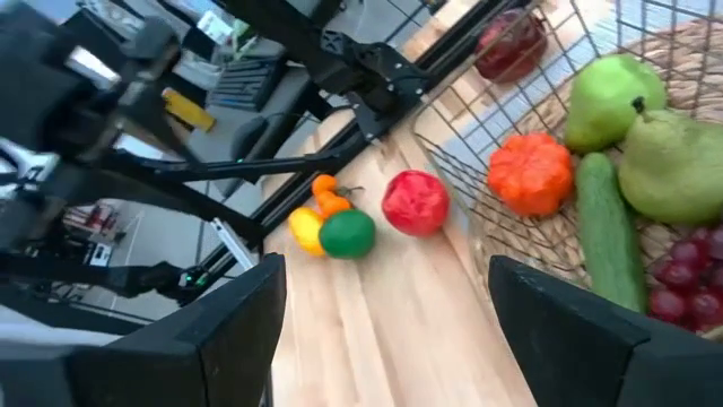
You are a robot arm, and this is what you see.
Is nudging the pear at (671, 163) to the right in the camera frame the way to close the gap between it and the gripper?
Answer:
No
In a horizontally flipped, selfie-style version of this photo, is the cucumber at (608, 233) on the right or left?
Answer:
Left
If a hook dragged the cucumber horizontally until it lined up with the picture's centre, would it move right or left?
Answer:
Left
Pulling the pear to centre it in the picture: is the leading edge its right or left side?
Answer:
Left
